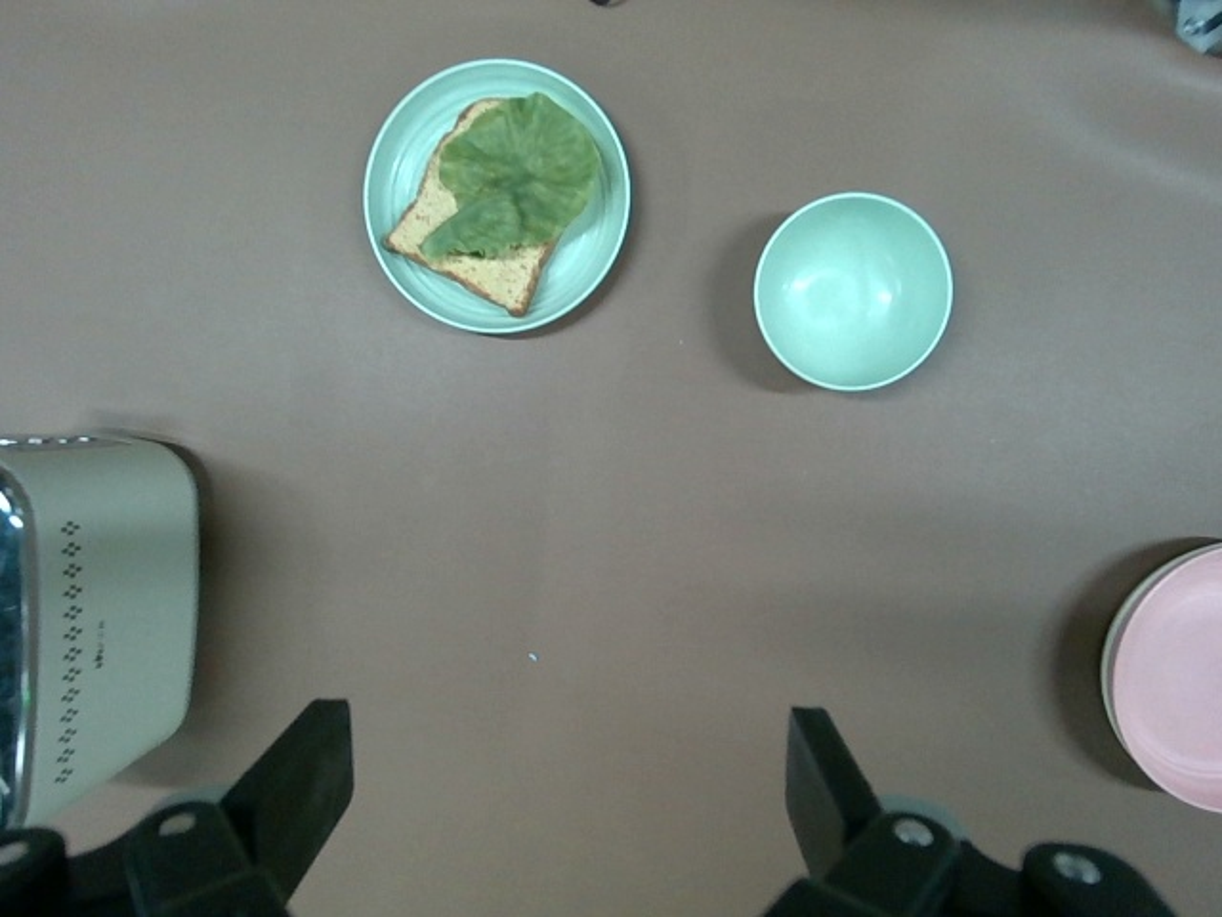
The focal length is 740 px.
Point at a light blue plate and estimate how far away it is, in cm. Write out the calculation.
Pixel: (592, 243)
Opposite edges: (496, 60), (496, 333)
Size in the image = 333 - 60 = 273 px
Physical size ~ 20.1 cm
Distance = focal length * physical size / size in the image = 740 * 20.1 / 273 = 54.5 cm
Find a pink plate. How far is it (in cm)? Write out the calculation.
Pixel: (1165, 640)
Opposite edges: (1161, 568), (1161, 786)
Size in the image = 786 - 568 = 218 px
Physical size ~ 16.1 cm
Distance = focal length * physical size / size in the image = 740 * 16.1 / 218 = 54.7 cm
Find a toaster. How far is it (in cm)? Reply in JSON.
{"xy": [100, 511], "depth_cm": 47.7}
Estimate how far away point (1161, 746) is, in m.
0.546
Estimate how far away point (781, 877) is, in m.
0.587
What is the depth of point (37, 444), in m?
0.486
